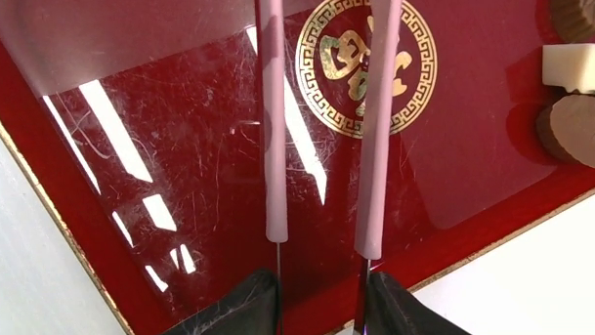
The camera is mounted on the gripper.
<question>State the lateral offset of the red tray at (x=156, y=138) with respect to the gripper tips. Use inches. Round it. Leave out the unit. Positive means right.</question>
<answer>-2</answer>
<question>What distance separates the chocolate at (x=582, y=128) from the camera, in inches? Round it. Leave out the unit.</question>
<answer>6</answer>
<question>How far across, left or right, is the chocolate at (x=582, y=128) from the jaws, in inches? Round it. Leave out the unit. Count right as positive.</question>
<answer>+4</answer>
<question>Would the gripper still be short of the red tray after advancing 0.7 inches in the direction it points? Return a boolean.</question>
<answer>True</answer>
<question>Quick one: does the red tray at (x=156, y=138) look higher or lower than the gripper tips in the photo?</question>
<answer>Higher</answer>
